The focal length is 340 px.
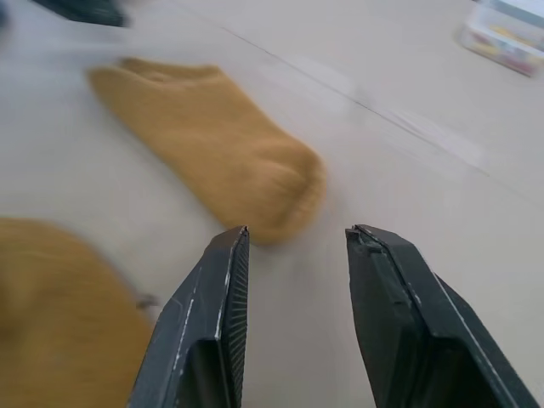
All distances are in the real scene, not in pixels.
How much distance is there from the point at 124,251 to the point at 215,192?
4.6cm

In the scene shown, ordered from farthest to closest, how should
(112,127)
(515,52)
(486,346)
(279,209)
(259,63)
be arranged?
(515,52) > (259,63) > (112,127) > (279,209) > (486,346)

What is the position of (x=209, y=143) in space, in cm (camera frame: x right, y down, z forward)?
(-3.1, -3.2, 17.9)

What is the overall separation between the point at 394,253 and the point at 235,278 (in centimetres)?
3.5

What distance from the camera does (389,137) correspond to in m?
0.240

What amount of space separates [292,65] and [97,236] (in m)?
0.210

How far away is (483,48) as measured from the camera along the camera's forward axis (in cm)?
36.1

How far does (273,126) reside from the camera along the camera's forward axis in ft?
0.667

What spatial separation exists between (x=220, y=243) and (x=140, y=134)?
127mm

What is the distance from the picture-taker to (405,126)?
25.2 cm

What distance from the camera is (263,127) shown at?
0.649ft

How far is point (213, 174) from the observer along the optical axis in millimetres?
161

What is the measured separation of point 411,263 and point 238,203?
0.087 metres

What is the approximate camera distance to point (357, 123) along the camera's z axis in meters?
0.242

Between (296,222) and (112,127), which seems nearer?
(296,222)

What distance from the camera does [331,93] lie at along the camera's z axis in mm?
261

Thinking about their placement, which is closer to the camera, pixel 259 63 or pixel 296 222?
pixel 296 222

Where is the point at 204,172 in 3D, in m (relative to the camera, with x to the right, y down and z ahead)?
(-0.031, -0.015, 0.163)

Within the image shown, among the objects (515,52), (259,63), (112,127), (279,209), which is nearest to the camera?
(279,209)

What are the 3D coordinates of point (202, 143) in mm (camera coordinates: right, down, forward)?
(-34, -32, 178)

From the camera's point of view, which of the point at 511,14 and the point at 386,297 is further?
the point at 511,14

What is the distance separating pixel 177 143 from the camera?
0.580 ft

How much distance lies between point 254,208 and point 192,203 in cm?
3.7
